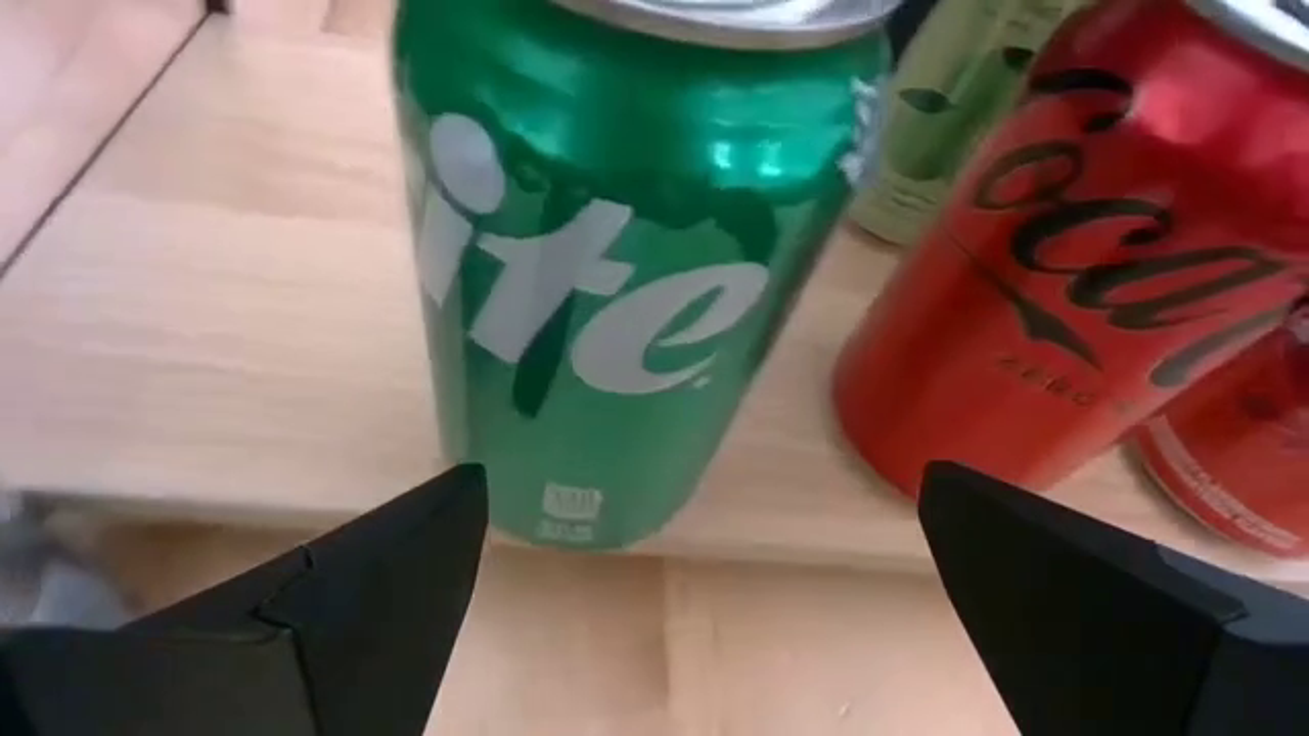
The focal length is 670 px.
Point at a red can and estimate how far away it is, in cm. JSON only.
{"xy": [1064, 266], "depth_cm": 11.6}
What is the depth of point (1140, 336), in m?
0.116
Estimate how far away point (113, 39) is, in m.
0.230
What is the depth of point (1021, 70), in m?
0.185
